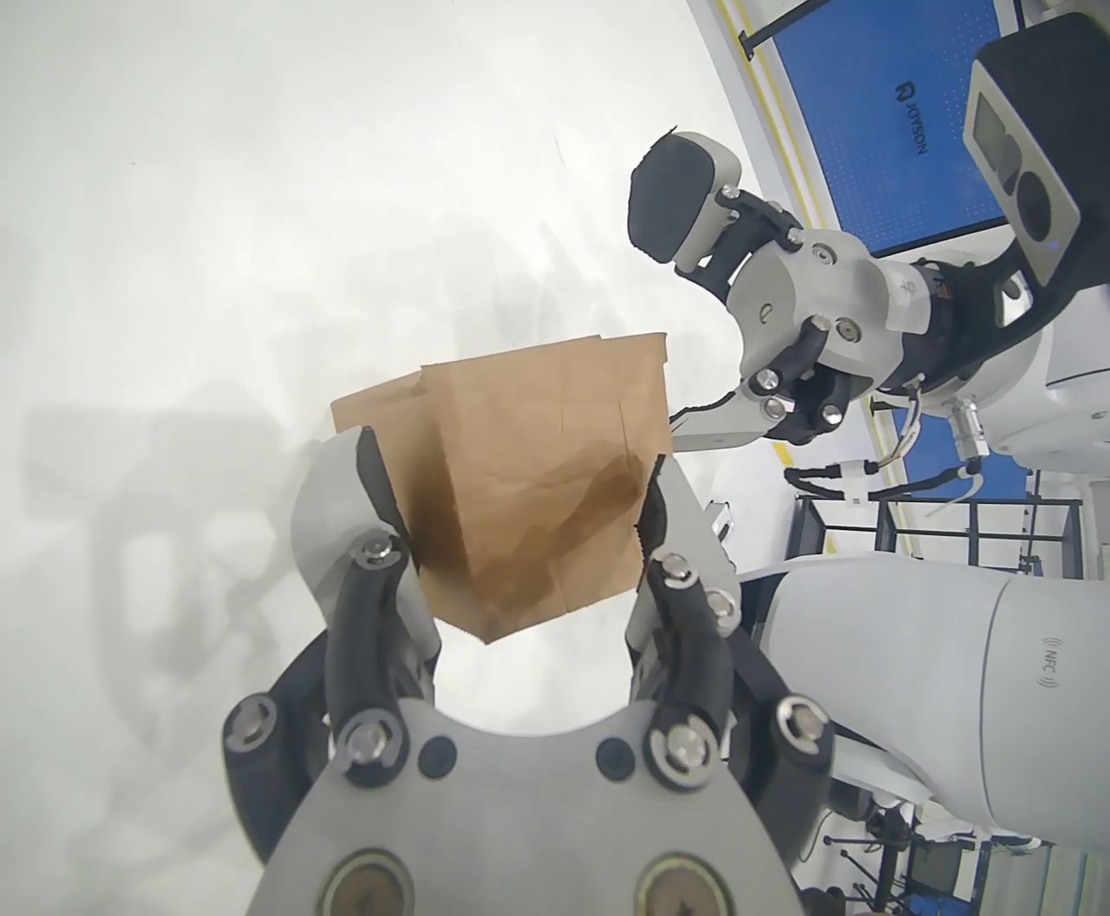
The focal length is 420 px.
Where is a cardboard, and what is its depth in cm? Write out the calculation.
Location: (522, 459)
Edge pixels: (490, 356), (583, 606)
Apparent span = √((583 - 490)² + (606 - 356)²) = 267 px
Physical span ≈ 8.0 cm
Distance from the camera = focal length × physical span / apparent span = 420 × 8.0 / 267 = 12.6 cm
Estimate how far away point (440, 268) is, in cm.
20.0
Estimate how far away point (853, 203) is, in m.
2.379
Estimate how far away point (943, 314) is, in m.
0.167
